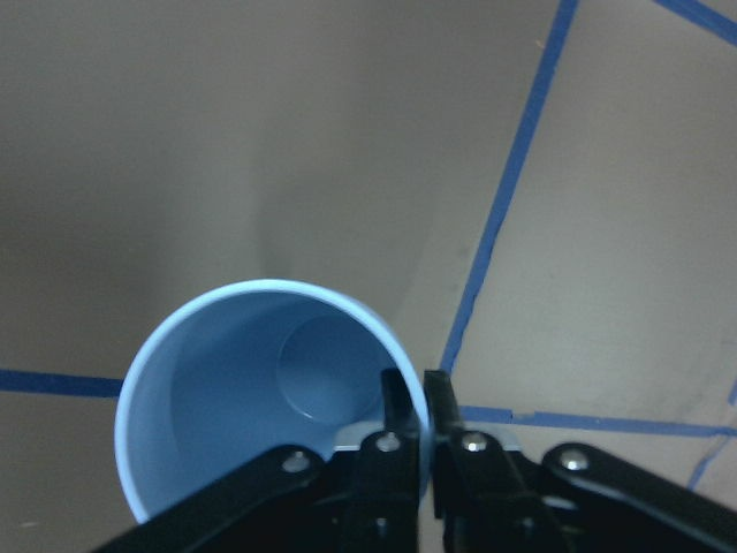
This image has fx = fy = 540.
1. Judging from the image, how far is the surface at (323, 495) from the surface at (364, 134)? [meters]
0.178 m.
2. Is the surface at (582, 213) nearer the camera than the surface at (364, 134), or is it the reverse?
The surface at (364, 134).
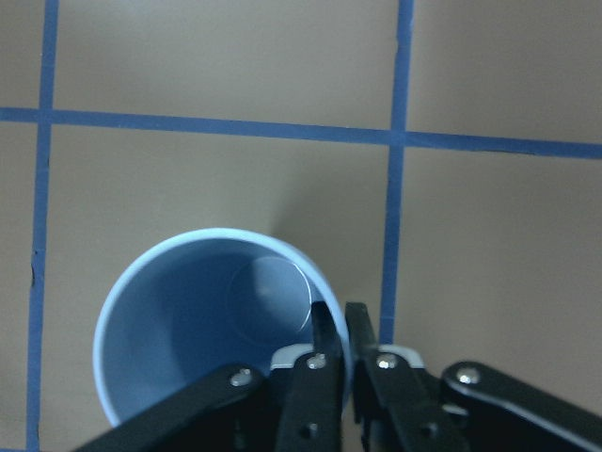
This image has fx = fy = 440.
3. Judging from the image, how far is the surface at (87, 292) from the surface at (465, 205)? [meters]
0.255 m.
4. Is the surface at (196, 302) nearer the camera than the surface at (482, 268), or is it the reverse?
The surface at (196, 302).
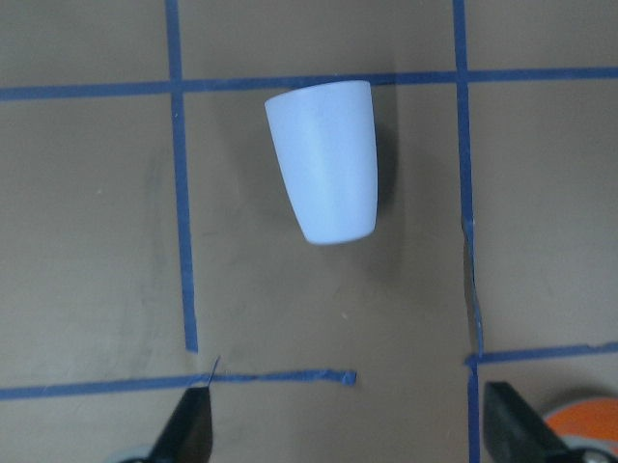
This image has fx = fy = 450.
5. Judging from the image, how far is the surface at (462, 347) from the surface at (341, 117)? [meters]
0.227 m.
